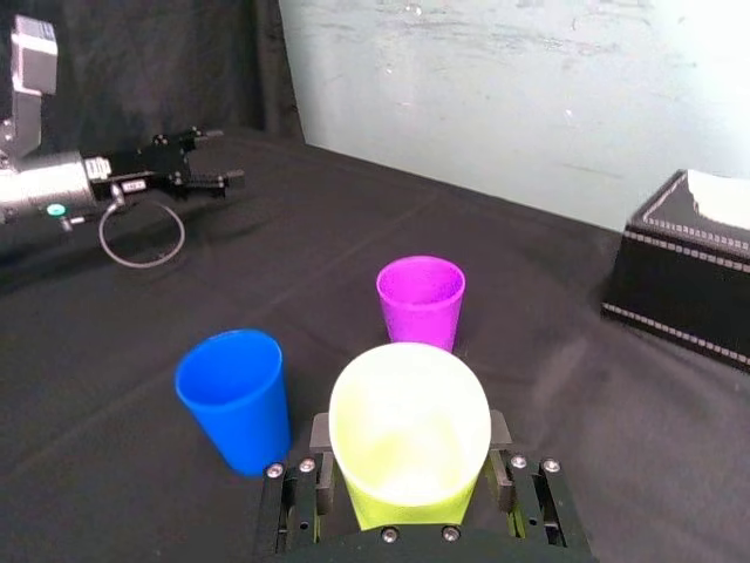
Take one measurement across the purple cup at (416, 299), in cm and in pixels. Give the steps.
True size ≈ 6.2 cm
Endpoints: (379, 293), (460, 307)
Size in the image = sqrt((460 - 379)^2 + (307 - 293)^2) = 82 px
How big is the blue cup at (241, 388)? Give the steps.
True size ≈ 9.3 cm
Endpoints: (206, 340), (287, 450)
Size in the image = sqrt((287 - 206)^2 + (450 - 340)^2) = 137 px
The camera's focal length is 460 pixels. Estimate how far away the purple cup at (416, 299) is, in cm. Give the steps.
Depth = focal length * true size / size in the image = 460 * 6.2 / 82 = 34.8 cm
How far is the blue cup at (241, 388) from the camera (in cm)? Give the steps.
Depth = focal length * true size / size in the image = 460 * 9.3 / 137 = 31.2 cm
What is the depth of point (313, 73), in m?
1.134
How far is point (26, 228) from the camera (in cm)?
62.9
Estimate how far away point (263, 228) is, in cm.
58.8
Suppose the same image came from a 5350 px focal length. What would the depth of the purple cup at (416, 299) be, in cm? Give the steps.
Depth = focal length * true size / size in the image = 5350 * 6.2 / 82 = 404.5 cm
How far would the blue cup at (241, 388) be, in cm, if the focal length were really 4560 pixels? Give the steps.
Depth = focal length * true size / size in the image = 4560 * 9.3 / 137 = 309.5 cm
